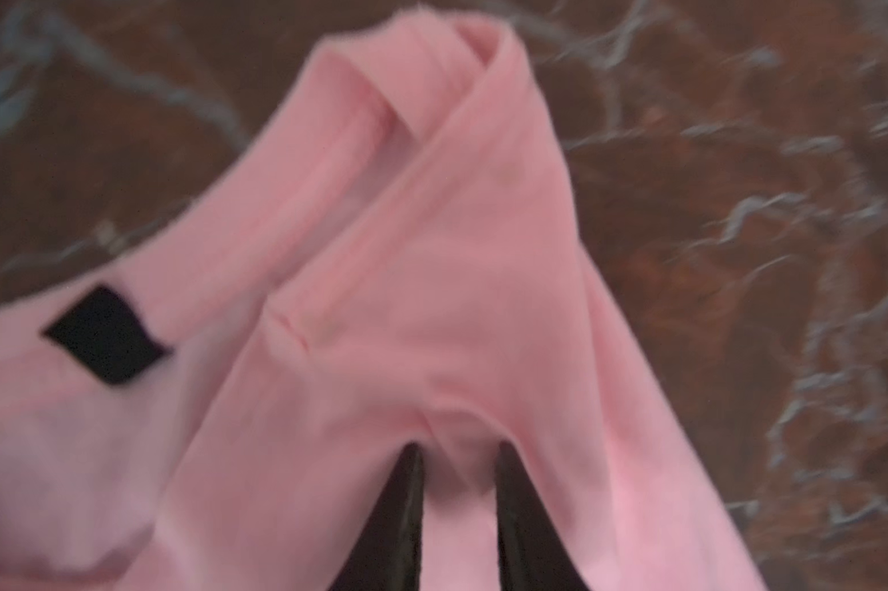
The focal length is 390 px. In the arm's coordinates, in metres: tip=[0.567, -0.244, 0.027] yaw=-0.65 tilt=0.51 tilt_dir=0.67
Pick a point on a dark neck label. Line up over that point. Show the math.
Dark neck label: at (103, 336)
Going straight down, the gripper lands at: (454, 468)
Error right in the image ≈ -0.084 m
Error up in the image ≈ 0.031 m
Image right, in the arm's axes = (cos(yaw), sin(yaw)) = (cos(-0.65), sin(-0.65)) = (0.796, -0.605)
Image up, in the arm's axes = (-sin(yaw), cos(yaw)) = (0.605, 0.796)
Move = error right × image right + error up × image up = -0.084 × (0.796, -0.605) + 0.031 × (0.605, 0.796) = (-0.048, 0.075) m
Target = tip + move = (0.567, -0.244) + (-0.048, 0.075) = (0.519, -0.169) m
Length of the move = √((-0.048)² + 0.075²) = 0.089 m
Lined up before moving (within 0.02 m)? 0.089 ≥ 0.02, so no
